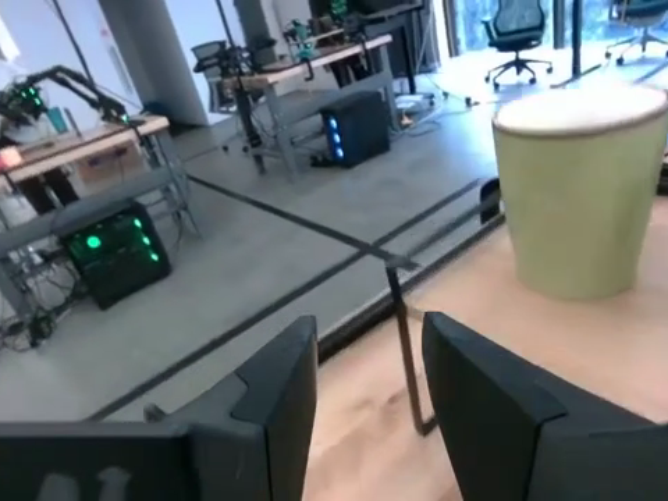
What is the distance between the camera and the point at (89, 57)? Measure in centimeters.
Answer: 526.5
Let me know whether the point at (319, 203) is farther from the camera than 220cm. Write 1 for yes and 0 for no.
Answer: 1
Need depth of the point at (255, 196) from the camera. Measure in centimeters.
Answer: 352.6
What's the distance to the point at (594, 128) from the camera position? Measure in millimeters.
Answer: 246
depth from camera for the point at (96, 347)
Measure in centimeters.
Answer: 221.8
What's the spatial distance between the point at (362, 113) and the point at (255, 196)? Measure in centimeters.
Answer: 104.1
